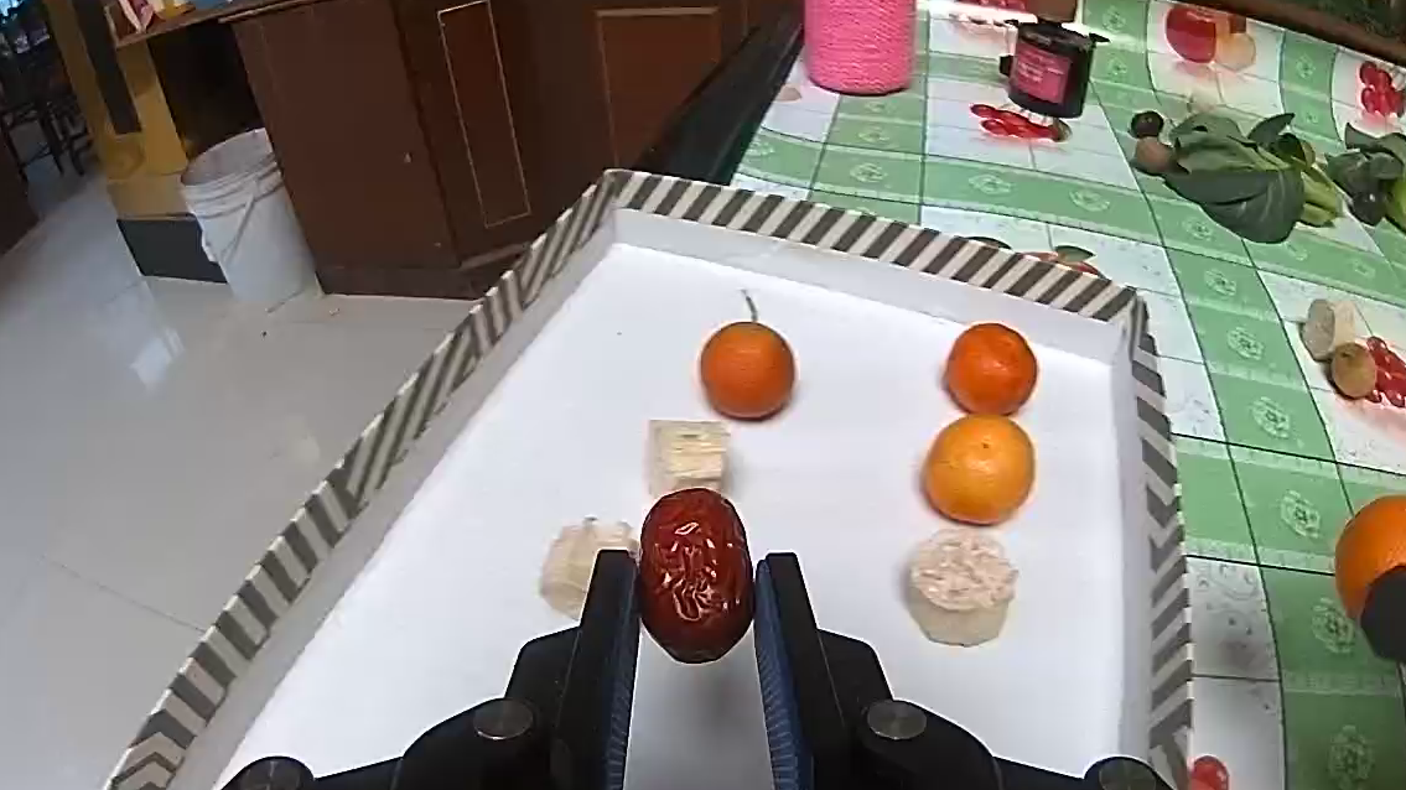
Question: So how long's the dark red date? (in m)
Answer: 0.028 meters

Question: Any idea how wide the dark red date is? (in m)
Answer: 0.018 meters

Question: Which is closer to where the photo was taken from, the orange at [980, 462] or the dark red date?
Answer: The dark red date

